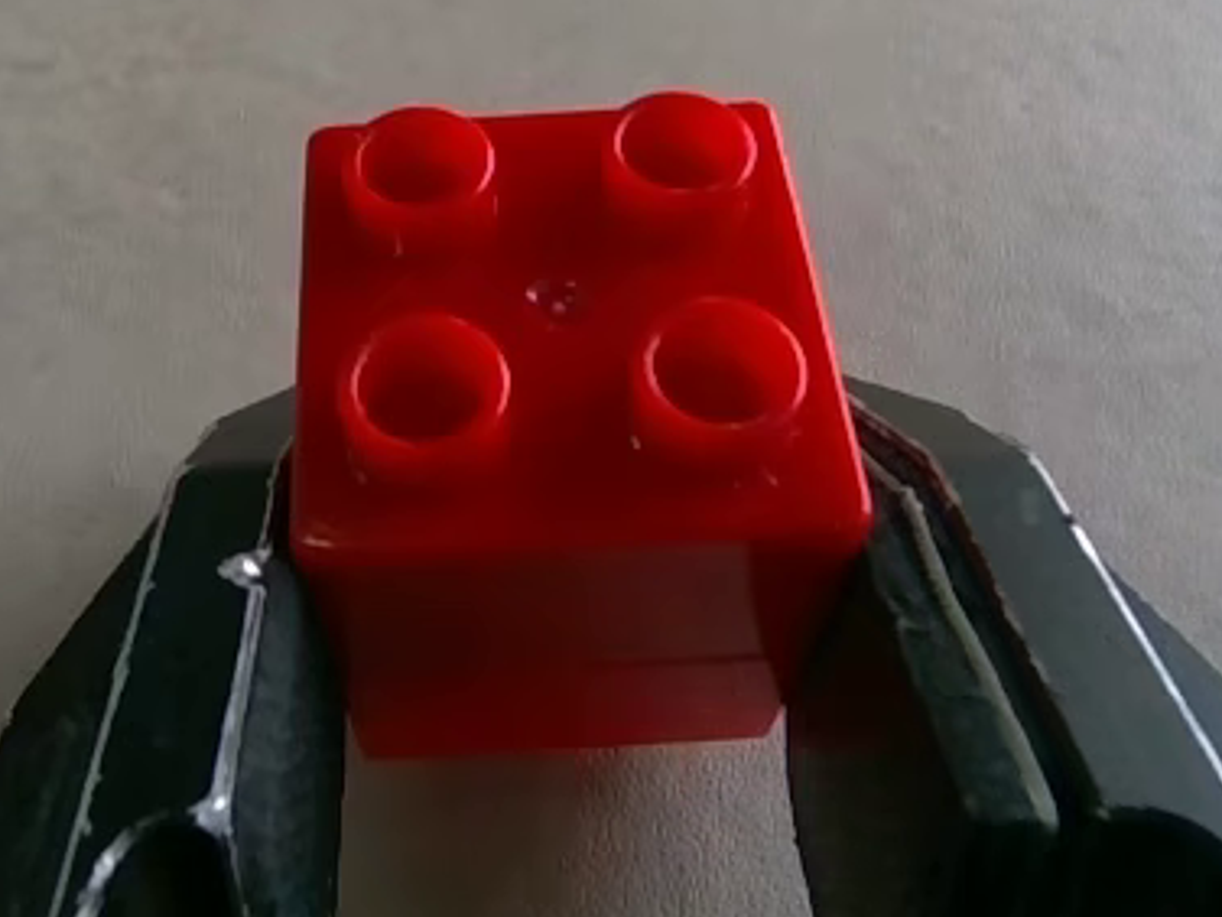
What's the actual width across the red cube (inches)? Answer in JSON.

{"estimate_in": 1.2}

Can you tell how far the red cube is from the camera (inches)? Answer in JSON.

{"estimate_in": 2.8}

